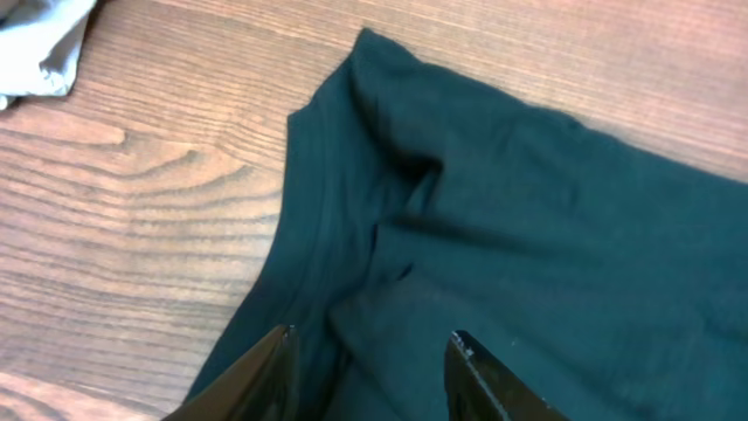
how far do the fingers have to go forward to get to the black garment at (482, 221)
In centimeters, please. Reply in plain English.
Estimated 11.2 centimeters.

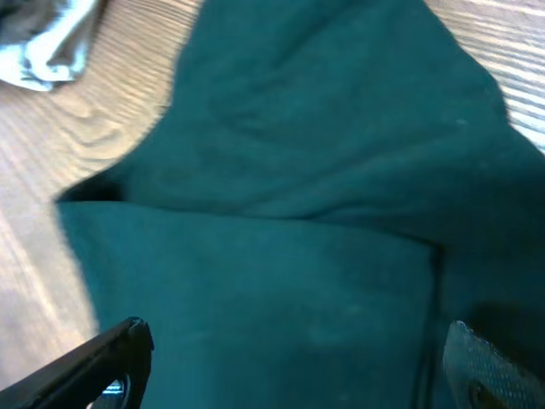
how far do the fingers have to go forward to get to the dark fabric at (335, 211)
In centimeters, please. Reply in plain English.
Estimated 7.0 centimeters.

